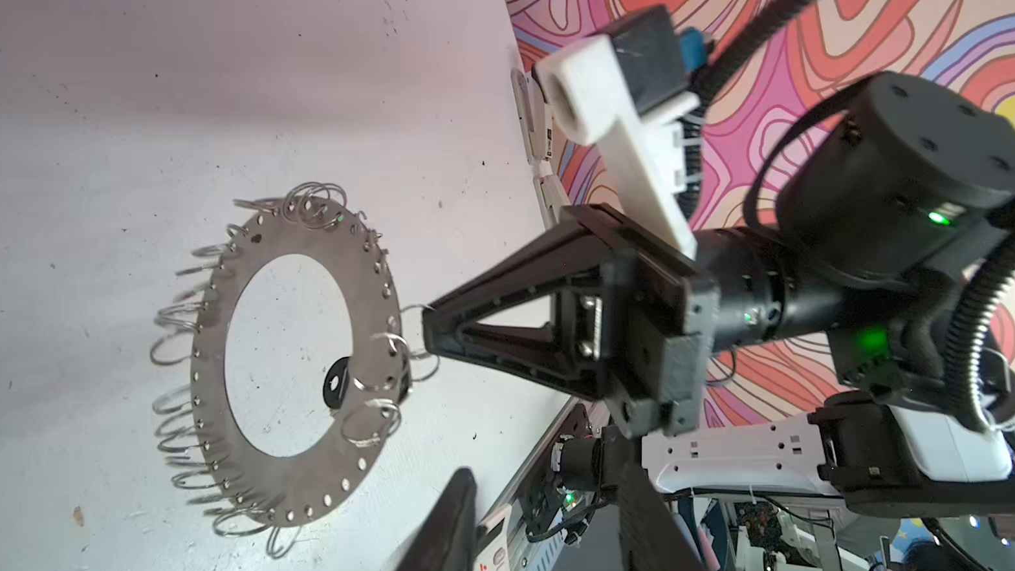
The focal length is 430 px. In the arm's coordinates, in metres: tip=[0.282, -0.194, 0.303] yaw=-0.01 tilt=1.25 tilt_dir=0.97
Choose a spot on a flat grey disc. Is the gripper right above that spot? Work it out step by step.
Flat grey disc: at (302, 487)
Where the gripper would land: (79, 478)
Gap right in the picture ≈ 0.126 m
Gap up in the picture ≈ -0.008 m
Picture right, in the arm's axes = (cos(yaw), sin(yaw)) = (cos(-0.01), sin(-0.01)) = (1.000, -0.010)
Picture up, in the arm's axes = (-sin(yaw), cos(yaw)) = (0.010, 1.000)
Move = gap right * picture right + gap up * picture up = 0.126 * (1.000, -0.010) + (-0.008) * (0.010, 1.000) = (0.126, -0.009) m
New position = tip + move = (0.282, -0.194) + (0.126, -0.009) = (0.408, -0.203) m
Distance to move = sqrt(0.126^2 + (-0.009)^2) = 0.126 m
Lined up (within 0.02 m)? 0.126 >= 0.02, so no
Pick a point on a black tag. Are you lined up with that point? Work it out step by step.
Black tag: at (336, 382)
Where the gripper would land: (79, 478)
Gap right in the picture ≈ 0.136 m
Gap up in the picture ≈ 0.065 m
Picture right, in the arm's axes = (cos(yaw), sin(yaw)) = (cos(-0.01), sin(-0.01)) = (1.000, -0.010)
Picture up, in the arm's axes = (-sin(yaw), cos(yaw)) = (0.010, 1.000)
Move = gap right * picture right + gap up * picture up = 0.136 * (1.000, -0.010) + 0.065 * (0.010, 1.000) = (0.137, 0.064) m
New position = tip + move = (0.282, -0.194) + (0.137, 0.064) = (0.419, -0.130) m
Distance to move = sqrt(0.137^2 + 0.064^2) = 0.151 m
Lined up (within 0.02 m)? 0.151 >= 0.02, so no
